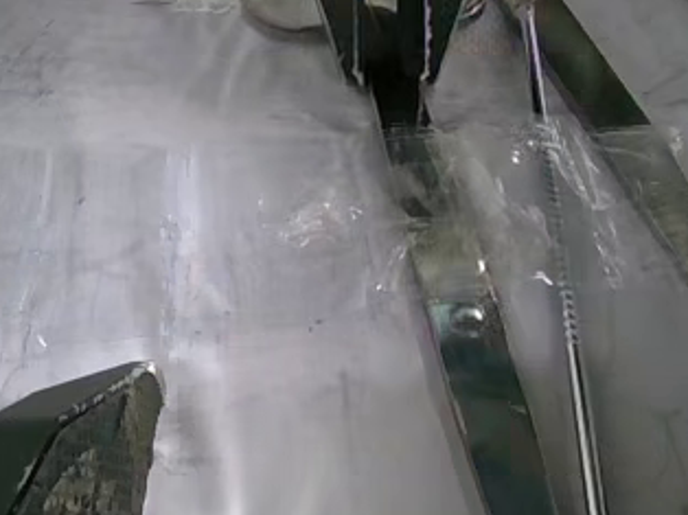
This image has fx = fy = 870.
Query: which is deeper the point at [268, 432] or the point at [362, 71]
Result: the point at [362, 71]
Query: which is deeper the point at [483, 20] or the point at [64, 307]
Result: the point at [483, 20]
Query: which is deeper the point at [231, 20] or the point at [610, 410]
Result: the point at [231, 20]
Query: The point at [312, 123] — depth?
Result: approx. 0.145 metres
